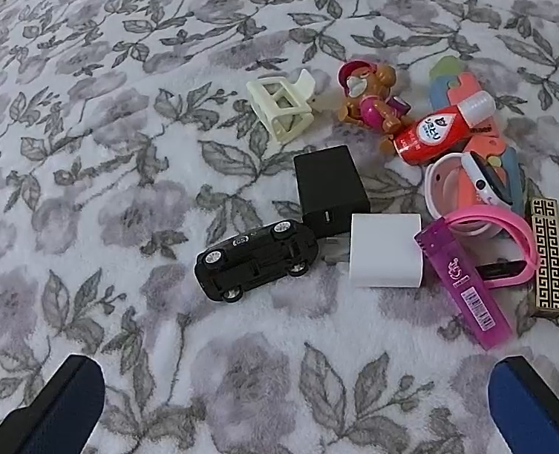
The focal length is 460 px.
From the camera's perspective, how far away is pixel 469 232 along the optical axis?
0.250m

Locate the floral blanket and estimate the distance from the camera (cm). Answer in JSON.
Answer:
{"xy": [73, 165], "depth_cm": 37.3}

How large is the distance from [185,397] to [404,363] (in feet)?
0.419

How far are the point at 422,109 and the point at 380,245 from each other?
143 millimetres

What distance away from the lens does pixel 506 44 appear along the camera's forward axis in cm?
36.5

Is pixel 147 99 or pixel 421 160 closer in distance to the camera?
pixel 421 160

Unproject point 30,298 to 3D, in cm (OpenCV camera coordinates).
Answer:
(-18.8, 5.4, 30.7)

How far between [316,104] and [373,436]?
252 mm

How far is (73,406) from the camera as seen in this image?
9.0cm

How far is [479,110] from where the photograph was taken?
0.896 ft

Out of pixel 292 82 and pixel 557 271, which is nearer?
pixel 557 271

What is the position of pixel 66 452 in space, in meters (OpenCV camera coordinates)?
(-0.047, 0.049, 0.084)

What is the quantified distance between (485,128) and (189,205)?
0.218 metres

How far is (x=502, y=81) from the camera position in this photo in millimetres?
341

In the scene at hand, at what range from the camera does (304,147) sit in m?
0.336

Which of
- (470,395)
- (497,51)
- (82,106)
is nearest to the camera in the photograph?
(470,395)

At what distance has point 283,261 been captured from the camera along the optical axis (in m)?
0.274

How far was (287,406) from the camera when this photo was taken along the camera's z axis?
24.0cm
